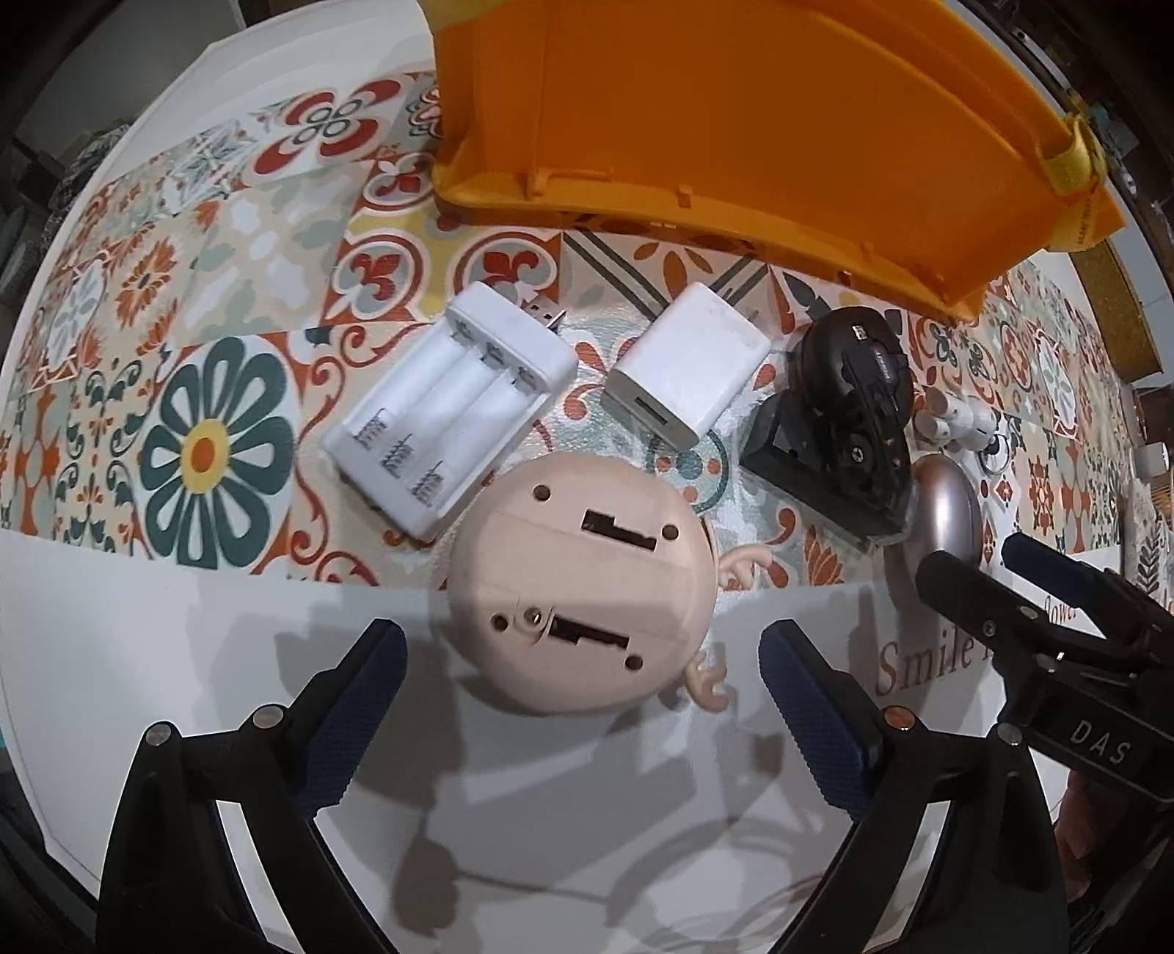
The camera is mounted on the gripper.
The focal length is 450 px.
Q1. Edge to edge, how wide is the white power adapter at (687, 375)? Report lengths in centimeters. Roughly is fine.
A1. Something like 3 cm.

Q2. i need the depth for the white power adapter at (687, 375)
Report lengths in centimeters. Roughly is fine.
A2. I'd say 13 cm.

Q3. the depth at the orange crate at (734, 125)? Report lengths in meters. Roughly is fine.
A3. That's 0.11 m.

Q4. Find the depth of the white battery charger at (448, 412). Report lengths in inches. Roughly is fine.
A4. I'd estimate 5 in.

